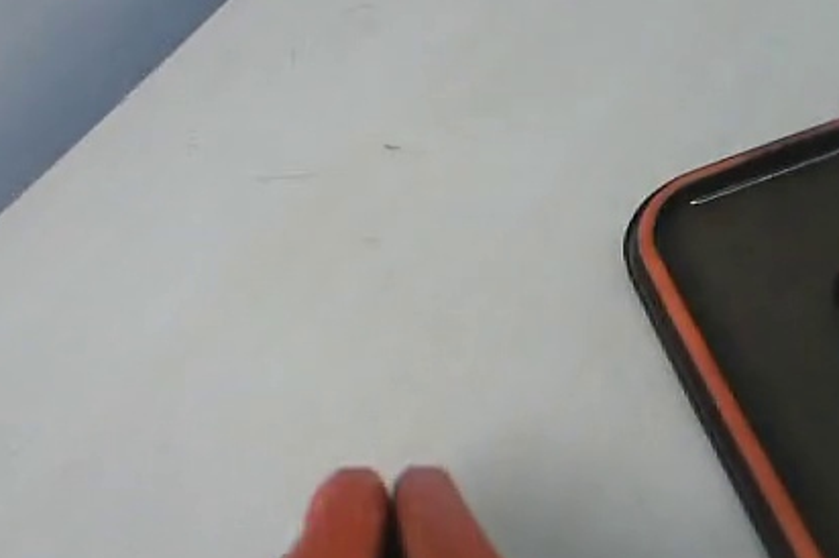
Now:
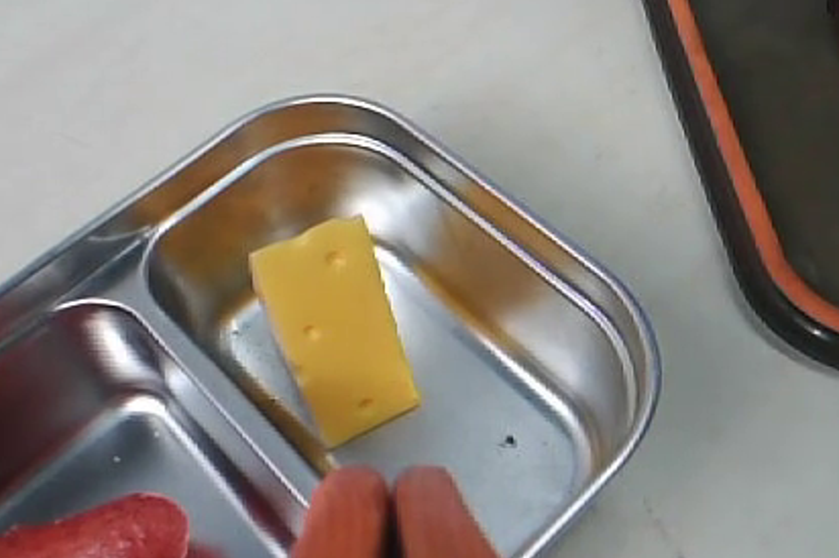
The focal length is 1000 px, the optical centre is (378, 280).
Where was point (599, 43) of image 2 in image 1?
[615, 365]
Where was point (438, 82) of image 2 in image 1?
[464, 427]
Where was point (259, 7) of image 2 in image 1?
[279, 363]
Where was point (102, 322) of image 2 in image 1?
out of view
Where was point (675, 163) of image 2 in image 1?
[716, 496]
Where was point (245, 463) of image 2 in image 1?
out of view
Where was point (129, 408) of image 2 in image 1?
out of view
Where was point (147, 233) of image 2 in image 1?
out of view
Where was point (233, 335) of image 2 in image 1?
out of view
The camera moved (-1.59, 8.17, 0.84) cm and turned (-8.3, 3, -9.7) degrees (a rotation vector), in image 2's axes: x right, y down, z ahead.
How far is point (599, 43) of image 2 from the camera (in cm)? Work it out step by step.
Match in image 1: (615, 365)
Lens distortion: small
Without the rotation = (615, 365) rotated by (8.3, -3, 9.7) degrees = (554, 254)
Shift in y = 254 − 43 = 211 px
Pixels from centre = 254 − 280 = -26 px
Depth = (focal length × move down − pixels from centre × move ahead) ÷ shift = (1000 × 8.17 − (-26) × 0.84) ÷ 211 = (8170 − (-21.84)) ÷ 211 = 8191.84 ÷ 211 = 38.8 cm
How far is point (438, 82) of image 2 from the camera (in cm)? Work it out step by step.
Match in image 1: (464, 427)
Lens distortion: small
Without the rotation = (464, 427) rotated by (8.3, -3, 9.7) degrees = (397, 289)
Shift in y = 289 − 82 = 207 px
Pixels from centre = 289 − 280 = 9 px
Depth = (focal length × move down − pixels from centre × move ahead) ÷ shift = (1000 × 8.17 − 9 × 0.84) ÷ 207 = (8170 − 7.56) ÷ 207 = 8162.44 ÷ 207 = 39.4 cm
